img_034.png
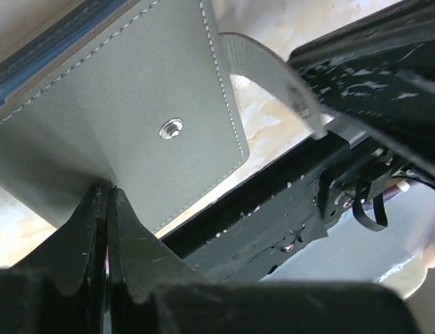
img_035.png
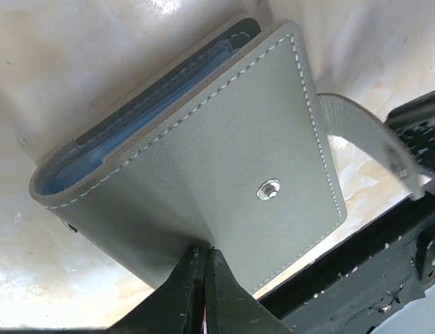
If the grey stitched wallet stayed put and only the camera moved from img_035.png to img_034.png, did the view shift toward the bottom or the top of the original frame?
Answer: the bottom
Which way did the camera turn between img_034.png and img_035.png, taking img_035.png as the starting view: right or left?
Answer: right
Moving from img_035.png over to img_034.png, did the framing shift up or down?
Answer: down
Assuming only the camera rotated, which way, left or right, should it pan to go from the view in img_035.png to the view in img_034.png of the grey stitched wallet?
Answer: right
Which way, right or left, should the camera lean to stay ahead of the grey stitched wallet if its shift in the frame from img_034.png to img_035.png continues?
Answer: right
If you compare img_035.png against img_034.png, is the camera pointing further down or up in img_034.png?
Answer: down
